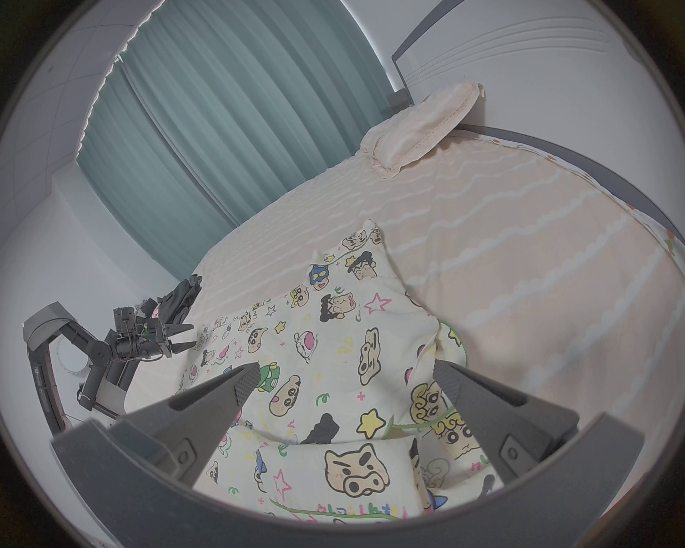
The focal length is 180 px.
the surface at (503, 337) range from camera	12.9 cm
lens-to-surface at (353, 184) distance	58.6 cm
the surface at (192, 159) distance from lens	115.6 cm
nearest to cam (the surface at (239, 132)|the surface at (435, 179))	the surface at (435, 179)
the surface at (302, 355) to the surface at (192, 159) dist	189.6 cm
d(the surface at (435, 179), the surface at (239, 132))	151.8 cm
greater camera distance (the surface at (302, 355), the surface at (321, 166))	the surface at (321, 166)
